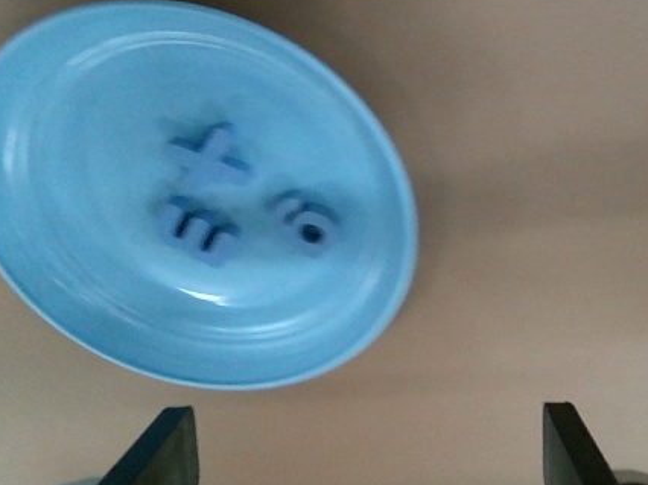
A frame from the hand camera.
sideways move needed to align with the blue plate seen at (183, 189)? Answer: It's 9.2 cm to the left.
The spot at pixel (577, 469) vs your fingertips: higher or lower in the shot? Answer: In the shot, the spot at pixel (577, 469) appears lower than the fingertips.
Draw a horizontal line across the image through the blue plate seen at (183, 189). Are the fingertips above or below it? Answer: In the image, the fingertips are below the blue plate seen at (183, 189).
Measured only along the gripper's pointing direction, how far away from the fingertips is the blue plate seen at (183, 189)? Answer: 11.3 cm more.
